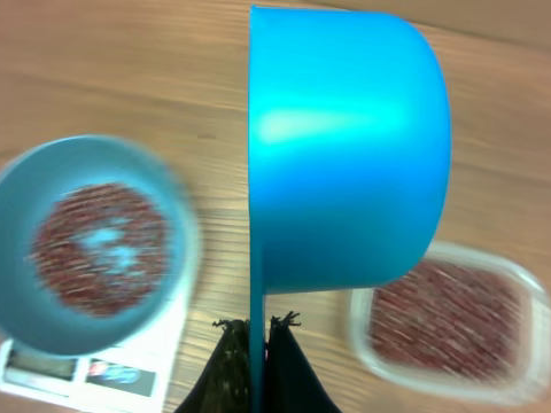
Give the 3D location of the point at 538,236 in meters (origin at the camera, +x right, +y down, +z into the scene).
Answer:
(0.277, 0.032, 0.394)

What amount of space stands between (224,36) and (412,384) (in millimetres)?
402

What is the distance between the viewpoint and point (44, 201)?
31.8cm

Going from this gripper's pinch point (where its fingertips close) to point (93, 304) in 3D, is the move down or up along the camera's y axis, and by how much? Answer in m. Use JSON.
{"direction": "down", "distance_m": 0.048}

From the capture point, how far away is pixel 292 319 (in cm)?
35.7

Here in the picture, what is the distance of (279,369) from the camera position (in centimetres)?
6.7

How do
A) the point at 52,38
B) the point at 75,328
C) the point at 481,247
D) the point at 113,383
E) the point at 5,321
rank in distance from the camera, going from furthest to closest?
the point at 52,38 > the point at 481,247 > the point at 113,383 > the point at 75,328 > the point at 5,321

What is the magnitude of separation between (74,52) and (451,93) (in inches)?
17.01

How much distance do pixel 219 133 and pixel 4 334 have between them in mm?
259

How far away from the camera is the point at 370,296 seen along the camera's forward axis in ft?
1.108

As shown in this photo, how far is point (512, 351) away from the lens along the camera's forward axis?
1.054 ft

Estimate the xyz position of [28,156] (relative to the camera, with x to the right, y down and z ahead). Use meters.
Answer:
(-0.190, -0.038, 0.280)

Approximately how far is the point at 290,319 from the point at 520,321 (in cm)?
19.9

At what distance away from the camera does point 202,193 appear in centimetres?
38.6

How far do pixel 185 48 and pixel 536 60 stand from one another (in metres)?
0.410

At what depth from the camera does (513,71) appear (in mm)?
434

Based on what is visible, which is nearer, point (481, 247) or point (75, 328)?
point (75, 328)

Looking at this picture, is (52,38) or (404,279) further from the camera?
(52,38)

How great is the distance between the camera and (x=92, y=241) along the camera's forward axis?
12.54 inches

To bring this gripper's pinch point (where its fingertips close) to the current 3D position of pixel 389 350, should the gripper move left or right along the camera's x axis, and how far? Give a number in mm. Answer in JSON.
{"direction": "right", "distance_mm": 102}

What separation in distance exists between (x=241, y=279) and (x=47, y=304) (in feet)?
0.555

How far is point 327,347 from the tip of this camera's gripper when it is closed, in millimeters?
289

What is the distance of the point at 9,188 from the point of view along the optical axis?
0.286m

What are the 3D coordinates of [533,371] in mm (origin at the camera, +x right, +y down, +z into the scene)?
(206, 132, 300)

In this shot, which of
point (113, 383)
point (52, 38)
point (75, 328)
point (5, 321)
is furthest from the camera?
point (52, 38)

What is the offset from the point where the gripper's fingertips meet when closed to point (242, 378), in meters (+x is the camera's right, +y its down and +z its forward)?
(-0.004, -0.005, -0.031)

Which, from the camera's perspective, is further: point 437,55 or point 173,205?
point 437,55
